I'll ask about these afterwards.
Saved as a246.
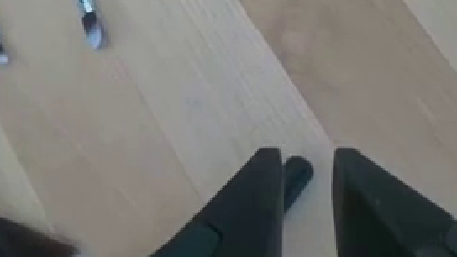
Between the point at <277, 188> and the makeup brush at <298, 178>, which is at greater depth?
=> The makeup brush at <298, 178>
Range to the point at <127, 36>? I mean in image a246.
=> 193 mm
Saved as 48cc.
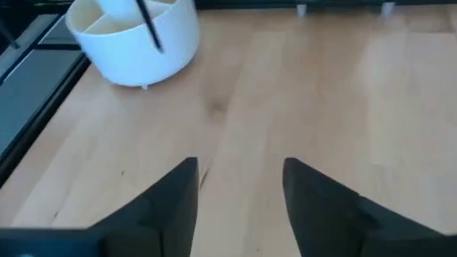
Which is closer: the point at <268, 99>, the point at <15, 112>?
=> The point at <268, 99>
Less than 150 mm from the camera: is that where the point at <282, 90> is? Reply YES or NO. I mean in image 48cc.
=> NO
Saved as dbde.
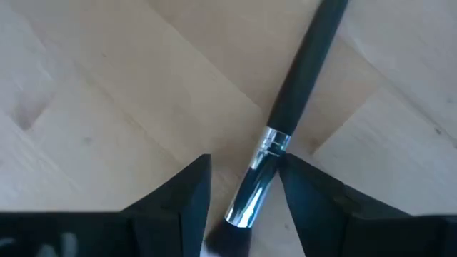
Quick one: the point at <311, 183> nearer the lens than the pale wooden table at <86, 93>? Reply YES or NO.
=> YES
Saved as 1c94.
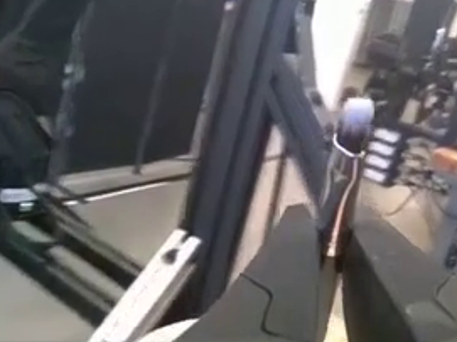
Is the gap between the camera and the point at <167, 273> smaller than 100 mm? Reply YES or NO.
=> NO
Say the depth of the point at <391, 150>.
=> 1522 mm
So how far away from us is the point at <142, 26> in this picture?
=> 2640 mm
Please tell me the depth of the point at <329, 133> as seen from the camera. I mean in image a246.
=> 179 mm
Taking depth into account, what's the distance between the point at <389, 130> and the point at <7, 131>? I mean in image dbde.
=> 188 mm
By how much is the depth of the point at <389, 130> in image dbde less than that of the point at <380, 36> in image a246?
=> 84 mm
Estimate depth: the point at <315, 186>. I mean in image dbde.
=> 75 mm
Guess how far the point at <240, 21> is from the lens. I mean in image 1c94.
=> 291 mm
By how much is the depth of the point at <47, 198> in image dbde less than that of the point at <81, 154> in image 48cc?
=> 196 mm
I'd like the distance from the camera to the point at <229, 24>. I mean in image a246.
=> 189 mm
